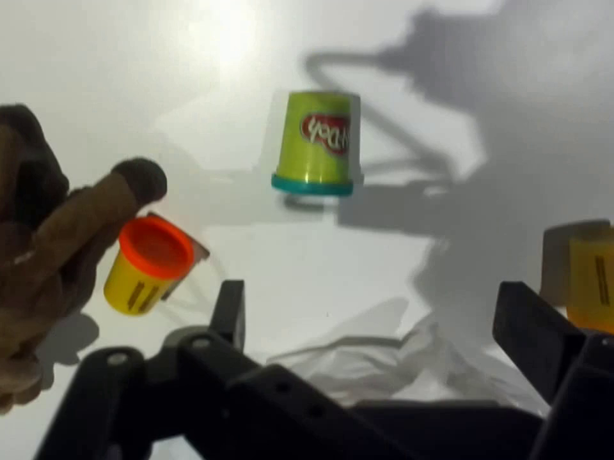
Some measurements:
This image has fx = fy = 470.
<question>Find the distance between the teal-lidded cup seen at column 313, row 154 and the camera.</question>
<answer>Approx. 27 cm.</answer>
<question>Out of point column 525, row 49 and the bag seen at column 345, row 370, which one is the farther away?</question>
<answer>The bag seen at column 345, row 370.</answer>
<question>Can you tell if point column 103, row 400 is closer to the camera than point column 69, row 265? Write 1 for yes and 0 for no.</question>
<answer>1</answer>
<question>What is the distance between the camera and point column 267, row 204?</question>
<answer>Approx. 33 cm.</answer>
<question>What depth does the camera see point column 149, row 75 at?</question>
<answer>Approx. 30 cm.</answer>
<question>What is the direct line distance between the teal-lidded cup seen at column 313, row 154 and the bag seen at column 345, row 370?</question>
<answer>Approx. 17 cm.</answer>
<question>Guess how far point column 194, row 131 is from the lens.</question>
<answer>Approx. 32 cm.</answer>
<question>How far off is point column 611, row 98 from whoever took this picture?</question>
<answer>Approx. 29 cm.</answer>
